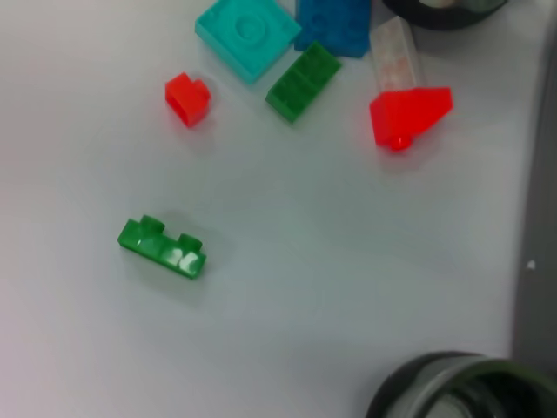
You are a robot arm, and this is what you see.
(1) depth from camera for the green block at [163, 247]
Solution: 7.7 in
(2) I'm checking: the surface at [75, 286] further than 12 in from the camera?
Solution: no
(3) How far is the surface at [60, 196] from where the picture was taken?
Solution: 7.9 in
